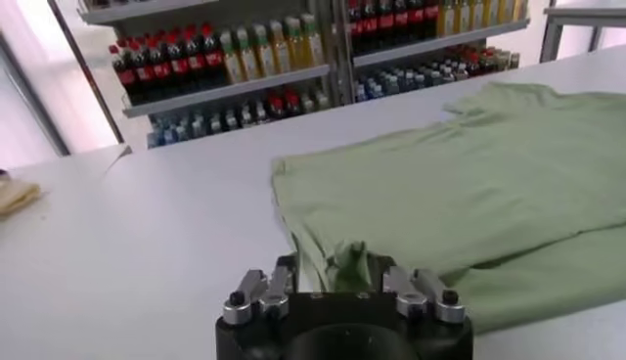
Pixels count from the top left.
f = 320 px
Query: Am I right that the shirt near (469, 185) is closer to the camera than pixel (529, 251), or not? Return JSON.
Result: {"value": false}
